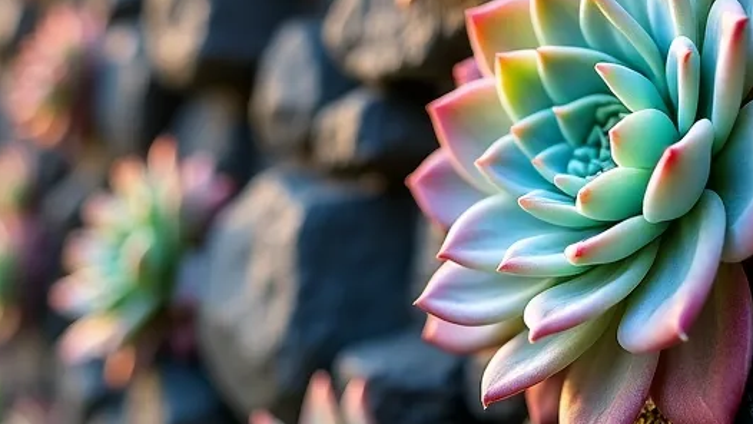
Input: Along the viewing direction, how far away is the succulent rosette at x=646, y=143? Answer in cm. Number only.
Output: 41.1
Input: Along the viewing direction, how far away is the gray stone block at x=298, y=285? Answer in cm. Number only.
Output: 61.4
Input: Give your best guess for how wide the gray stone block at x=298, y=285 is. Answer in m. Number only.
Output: 0.094
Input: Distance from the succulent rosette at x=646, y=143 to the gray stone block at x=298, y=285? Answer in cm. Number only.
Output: 23.1
